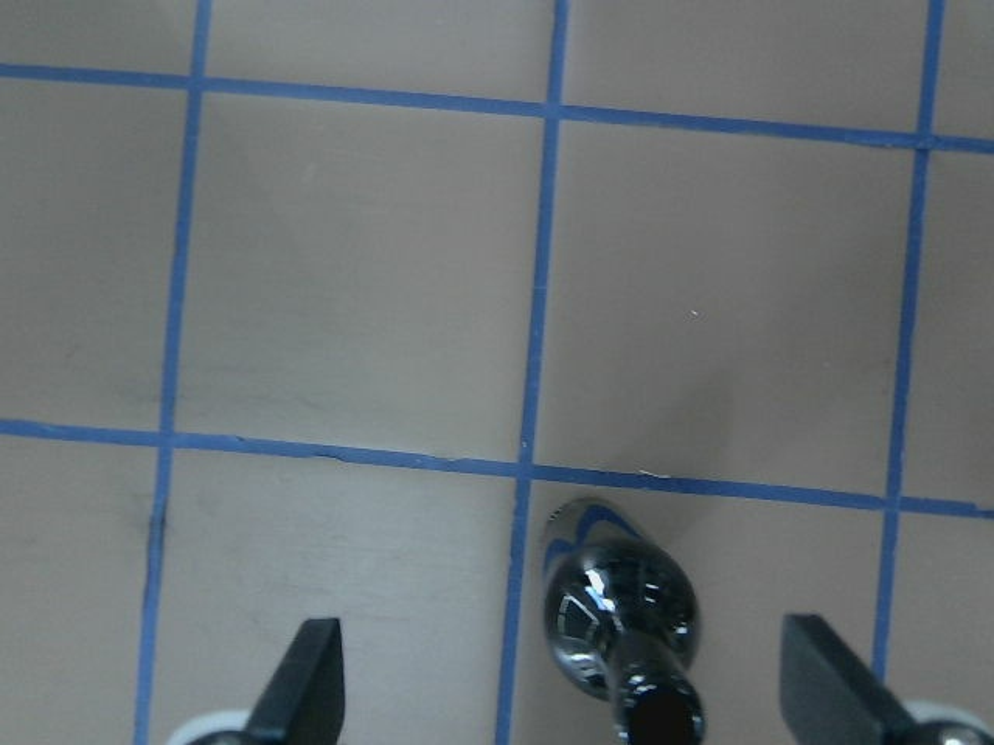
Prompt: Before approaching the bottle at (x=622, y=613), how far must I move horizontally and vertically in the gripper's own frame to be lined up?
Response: right: 0.039 m, then down: 0.059 m

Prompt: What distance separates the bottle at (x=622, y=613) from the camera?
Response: 0.305 m

